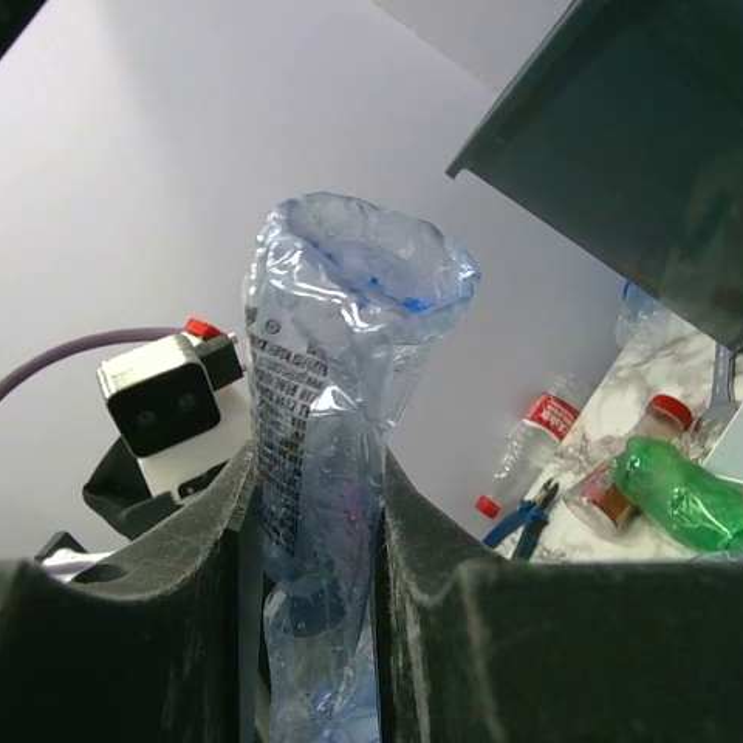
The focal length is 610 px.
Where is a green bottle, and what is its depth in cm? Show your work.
Position in the image: (703, 511)
Edges: (678, 541), (719, 479)
Apparent span = √((719 - 678)² + (541 - 479)²) = 74 px
Real span ≈ 5.7 cm
Distance from the camera = focal length · real span / apparent span = 610 · 5.7 / 74 = 47.0 cm
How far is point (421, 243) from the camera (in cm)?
12.1
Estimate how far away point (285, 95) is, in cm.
83.9
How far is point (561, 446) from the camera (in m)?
0.814
